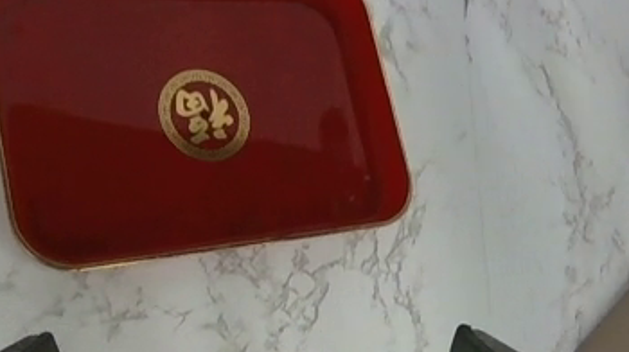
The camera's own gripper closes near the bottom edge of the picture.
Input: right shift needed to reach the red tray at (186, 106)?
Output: No.
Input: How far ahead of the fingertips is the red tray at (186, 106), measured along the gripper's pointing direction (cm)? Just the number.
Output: 24.4
